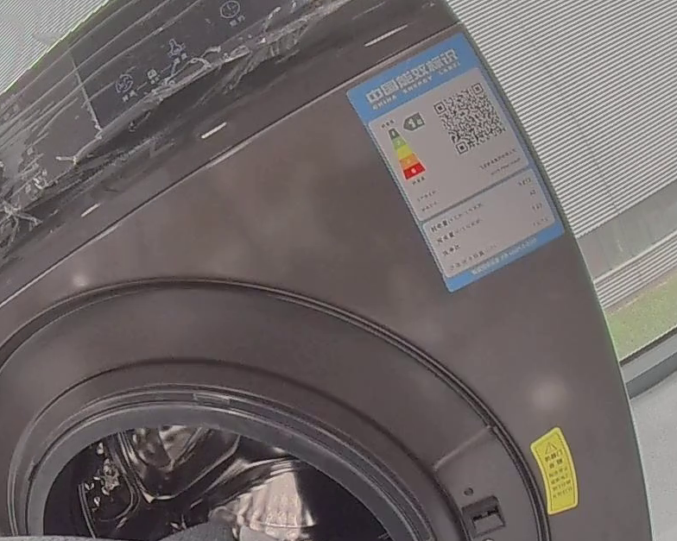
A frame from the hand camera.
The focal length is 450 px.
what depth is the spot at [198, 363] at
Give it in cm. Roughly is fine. 25 centimeters
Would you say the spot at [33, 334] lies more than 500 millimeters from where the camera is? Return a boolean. false
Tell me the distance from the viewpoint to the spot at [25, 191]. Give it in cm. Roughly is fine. 22 centimeters
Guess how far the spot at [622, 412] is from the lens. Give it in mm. 234 millimeters
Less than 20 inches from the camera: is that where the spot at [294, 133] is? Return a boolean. true
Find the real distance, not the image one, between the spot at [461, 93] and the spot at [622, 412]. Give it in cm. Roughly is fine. 19 centimeters
